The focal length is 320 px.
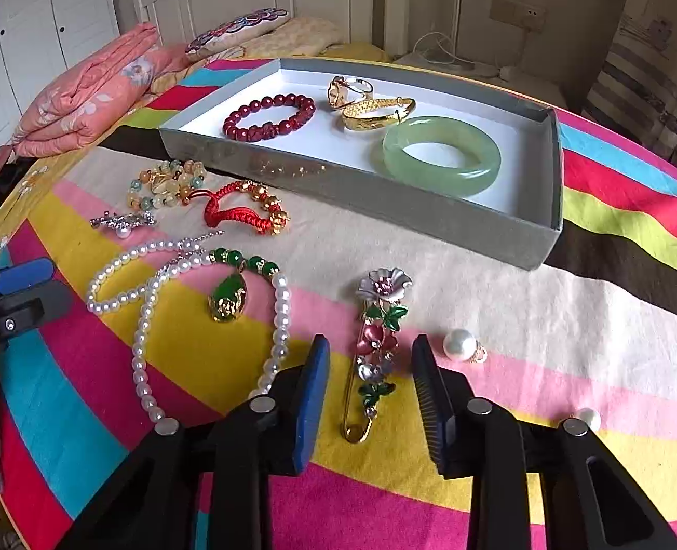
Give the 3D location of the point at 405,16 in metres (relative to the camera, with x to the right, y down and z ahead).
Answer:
(0.190, -0.819, 0.751)

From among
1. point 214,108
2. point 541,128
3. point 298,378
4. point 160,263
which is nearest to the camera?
point 298,378

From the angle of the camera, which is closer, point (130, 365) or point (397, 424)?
point (397, 424)

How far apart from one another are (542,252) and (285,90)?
0.291 metres

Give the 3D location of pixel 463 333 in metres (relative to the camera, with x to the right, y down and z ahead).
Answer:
(0.049, 0.023, 0.118)

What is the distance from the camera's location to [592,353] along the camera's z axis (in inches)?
4.42

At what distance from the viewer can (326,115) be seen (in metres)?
0.248

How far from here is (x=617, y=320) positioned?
0.119 m

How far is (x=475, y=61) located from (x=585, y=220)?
929mm

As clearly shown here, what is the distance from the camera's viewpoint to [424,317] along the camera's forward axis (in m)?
0.135

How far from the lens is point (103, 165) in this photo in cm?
26.0

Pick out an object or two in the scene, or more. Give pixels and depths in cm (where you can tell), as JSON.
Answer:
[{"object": "coloured bead bracelet", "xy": [164, 183]}, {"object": "flower brooch", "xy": [377, 334], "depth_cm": 12.4}, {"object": "grey tray", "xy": [543, 235], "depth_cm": 12.2}, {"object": "silver brooch", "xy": [122, 223], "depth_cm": 17.5}, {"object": "green pendant", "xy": [228, 297], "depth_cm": 14.3}, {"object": "red bead bracelet", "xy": [268, 116]}]

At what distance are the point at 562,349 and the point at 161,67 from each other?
4.490ft

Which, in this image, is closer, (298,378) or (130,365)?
(298,378)

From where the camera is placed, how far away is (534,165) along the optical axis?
189 millimetres

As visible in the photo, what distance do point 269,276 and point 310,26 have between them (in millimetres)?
1047

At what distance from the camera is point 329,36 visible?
33.05 inches

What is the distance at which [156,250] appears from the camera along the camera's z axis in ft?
0.572
